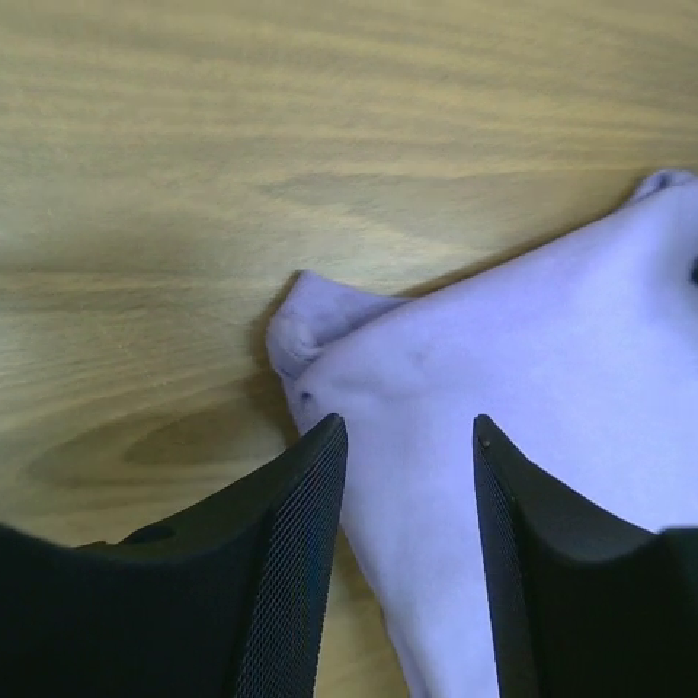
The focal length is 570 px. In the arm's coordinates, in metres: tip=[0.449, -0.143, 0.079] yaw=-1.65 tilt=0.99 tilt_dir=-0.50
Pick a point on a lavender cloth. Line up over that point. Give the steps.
Lavender cloth: pixel (627, 377)
Going straight down, the gripper lands at: (340, 404)
Gap right in the image: about 0.136 m
Gap up in the image: about 0.004 m
Image right, in the arm's axes = (cos(yaw), sin(yaw)) = (cos(-1.65), sin(-1.65)) = (-0.079, -0.997)
Image up, in the arm's axes = (-sin(yaw), cos(yaw)) = (0.997, -0.079)
Move = gap right * image right + gap up * image up = 0.136 * (-0.079, -0.997) + 0.004 * (0.997, -0.079) = (-0.007, -0.136) m
Goal = tip + move = (0.449, -0.143) + (-0.007, -0.136) = (0.442, -0.279) m
Length of the move = sqrt((-0.007)^2 + (-0.136)^2) = 0.136 m
Lined up already (within 0.02 m)? 0.136 >= 0.02, so no
